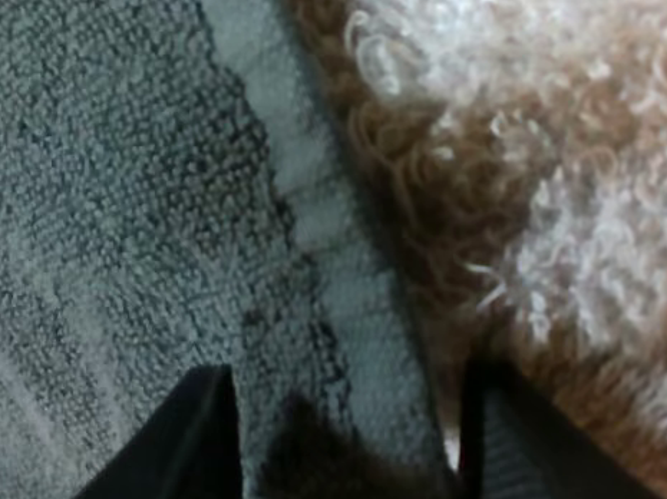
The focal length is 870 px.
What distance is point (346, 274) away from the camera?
111 mm

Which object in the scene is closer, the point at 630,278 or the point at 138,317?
the point at 630,278

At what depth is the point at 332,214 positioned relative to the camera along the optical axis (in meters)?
0.109

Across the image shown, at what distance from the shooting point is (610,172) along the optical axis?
0.092 m

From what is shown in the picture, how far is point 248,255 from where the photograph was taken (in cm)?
11.9

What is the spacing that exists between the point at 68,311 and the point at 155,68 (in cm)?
5.6

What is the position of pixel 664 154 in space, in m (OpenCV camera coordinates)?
(0.033, -0.010, 0.088)

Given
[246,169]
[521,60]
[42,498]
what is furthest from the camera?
[42,498]

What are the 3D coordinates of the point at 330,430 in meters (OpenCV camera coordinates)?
(0.000, 0.025, 0.120)

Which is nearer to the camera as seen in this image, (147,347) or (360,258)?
(360,258)

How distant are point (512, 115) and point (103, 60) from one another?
0.058m

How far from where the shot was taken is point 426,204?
0.344 feet

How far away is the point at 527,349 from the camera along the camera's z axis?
10.6cm

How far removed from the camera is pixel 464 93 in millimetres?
95

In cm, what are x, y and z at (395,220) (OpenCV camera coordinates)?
(0.8, -0.4, 10.8)

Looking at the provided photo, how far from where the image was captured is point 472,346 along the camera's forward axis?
0.110 meters

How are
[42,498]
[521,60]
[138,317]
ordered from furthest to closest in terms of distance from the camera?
[42,498], [138,317], [521,60]

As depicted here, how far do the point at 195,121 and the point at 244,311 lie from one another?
28mm

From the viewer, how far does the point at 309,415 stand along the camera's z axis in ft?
0.403

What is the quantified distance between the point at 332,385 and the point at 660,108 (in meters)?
0.055

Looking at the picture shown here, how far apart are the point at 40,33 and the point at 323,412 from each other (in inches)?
2.63

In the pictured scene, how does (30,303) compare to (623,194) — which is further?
(30,303)
